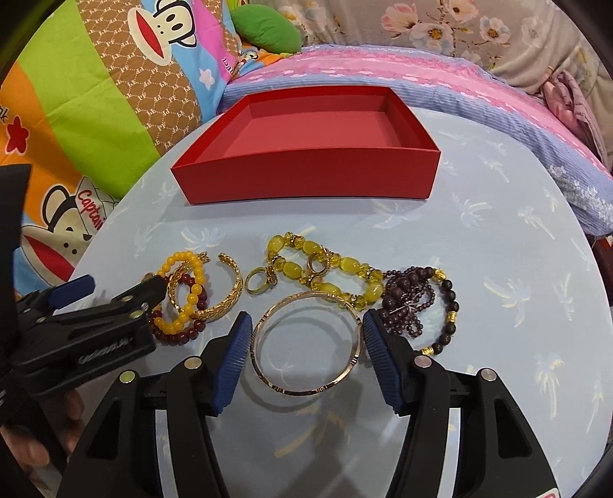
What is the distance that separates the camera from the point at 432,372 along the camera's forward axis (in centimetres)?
6.1

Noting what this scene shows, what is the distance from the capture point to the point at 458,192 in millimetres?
198

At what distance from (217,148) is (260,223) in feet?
0.500

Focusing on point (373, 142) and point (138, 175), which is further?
point (138, 175)

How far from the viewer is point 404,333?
0.428 ft

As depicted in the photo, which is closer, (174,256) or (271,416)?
(271,416)

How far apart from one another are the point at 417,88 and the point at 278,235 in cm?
44.0

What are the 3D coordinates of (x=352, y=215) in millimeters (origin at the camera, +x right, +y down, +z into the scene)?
(37, -35, 193)

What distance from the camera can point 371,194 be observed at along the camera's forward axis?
19.5 centimetres

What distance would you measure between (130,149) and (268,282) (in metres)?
0.355

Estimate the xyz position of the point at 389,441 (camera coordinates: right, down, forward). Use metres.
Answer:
(0.045, 0.100, 0.095)

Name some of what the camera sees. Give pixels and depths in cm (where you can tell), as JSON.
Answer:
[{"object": "yellow stone bracelet", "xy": [325, 268]}, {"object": "gold ring", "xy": [259, 284]}, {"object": "gold cuff", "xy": [226, 302], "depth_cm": 15.6}, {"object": "round blue table", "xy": [497, 268], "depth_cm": 14.5}, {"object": "empty red box", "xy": [306, 160], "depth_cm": 17.4}, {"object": "dark purple bead bracelet", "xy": [420, 302]}]

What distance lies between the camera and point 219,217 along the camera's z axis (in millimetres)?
212

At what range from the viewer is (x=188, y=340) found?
14.4 cm

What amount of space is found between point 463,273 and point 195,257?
0.198 m

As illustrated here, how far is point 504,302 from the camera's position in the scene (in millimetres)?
128

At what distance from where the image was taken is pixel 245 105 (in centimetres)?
32.4

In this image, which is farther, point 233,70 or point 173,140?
point 233,70
